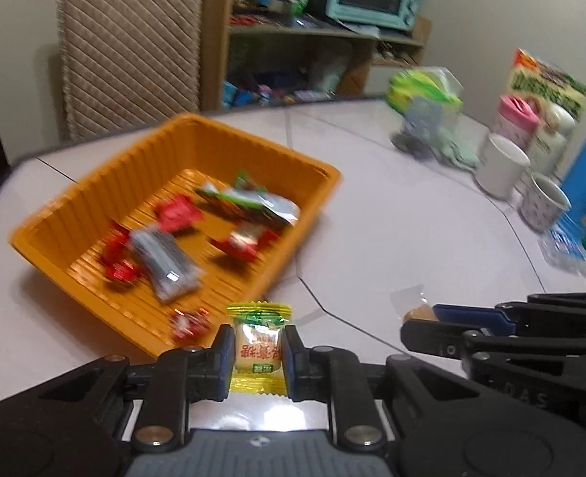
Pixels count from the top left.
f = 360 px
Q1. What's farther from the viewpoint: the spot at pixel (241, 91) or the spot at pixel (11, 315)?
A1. The spot at pixel (241, 91)

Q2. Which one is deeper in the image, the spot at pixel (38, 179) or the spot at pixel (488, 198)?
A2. The spot at pixel (488, 198)

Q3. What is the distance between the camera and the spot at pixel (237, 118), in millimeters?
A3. 575 millimeters

